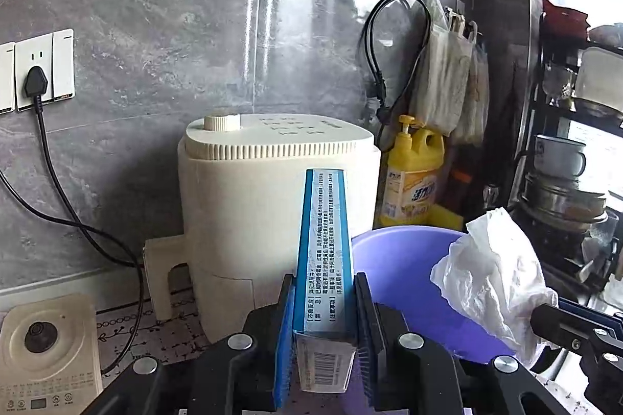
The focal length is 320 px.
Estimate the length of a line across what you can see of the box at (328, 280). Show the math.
True span ≈ 2.1 cm
Edges: (297, 281), (353, 280)
Span in the image = √((353 − 297)² + (281 − 280)²) = 56 px
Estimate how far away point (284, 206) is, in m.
0.257
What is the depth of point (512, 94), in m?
0.627
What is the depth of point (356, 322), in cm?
10.2
